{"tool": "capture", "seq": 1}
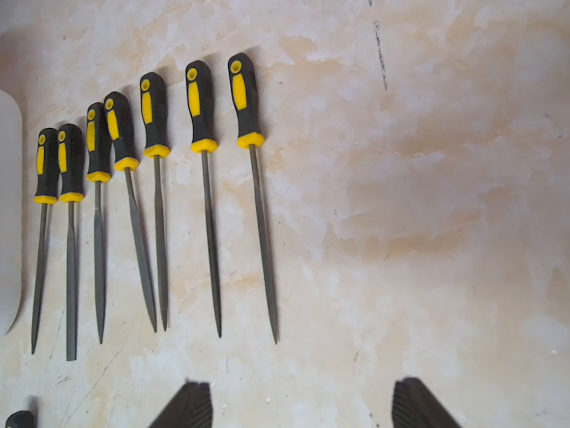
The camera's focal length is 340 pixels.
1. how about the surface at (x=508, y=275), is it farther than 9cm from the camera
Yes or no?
Yes
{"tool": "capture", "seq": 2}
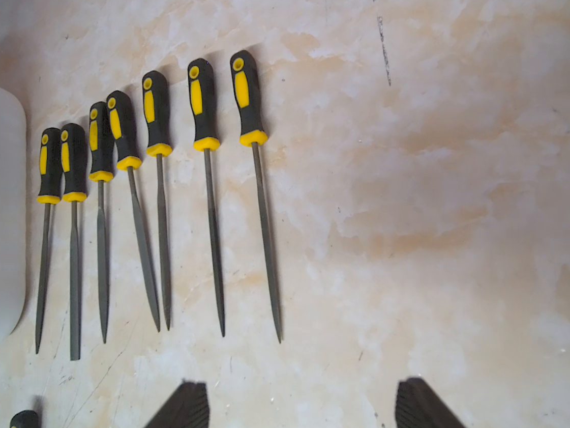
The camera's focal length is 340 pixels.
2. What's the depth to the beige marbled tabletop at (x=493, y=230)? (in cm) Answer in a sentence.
The depth is 16cm.
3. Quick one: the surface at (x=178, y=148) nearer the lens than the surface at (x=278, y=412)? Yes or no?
No
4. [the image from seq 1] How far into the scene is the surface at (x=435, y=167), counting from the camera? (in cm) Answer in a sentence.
I'd say 18cm.
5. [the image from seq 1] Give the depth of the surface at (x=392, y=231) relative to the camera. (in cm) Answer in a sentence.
It's 19cm away.
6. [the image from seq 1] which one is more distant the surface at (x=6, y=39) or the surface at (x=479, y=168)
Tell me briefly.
The surface at (x=6, y=39), by depth.
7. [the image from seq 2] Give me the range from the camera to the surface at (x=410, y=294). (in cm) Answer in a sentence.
I'd estimate 18cm.
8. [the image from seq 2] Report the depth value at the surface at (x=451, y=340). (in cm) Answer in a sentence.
I'd say 17cm.
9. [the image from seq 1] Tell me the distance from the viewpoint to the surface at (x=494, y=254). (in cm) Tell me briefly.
16cm, roughly.
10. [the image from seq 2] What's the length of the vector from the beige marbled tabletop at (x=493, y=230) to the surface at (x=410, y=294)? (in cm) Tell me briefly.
About 5cm apart.
